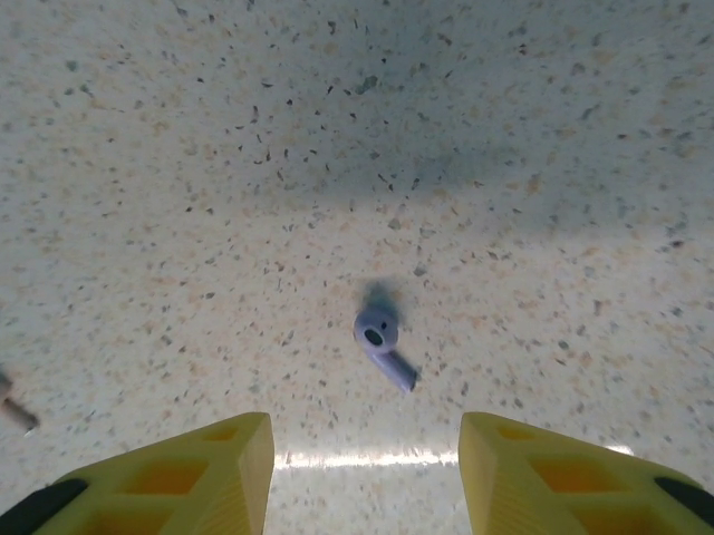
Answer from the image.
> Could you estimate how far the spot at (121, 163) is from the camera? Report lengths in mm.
160 millimetres.
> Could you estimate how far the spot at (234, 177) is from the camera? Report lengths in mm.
151 millimetres.
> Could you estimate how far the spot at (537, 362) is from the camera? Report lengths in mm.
141 millimetres.
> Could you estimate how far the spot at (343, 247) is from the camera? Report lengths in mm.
147 millimetres.
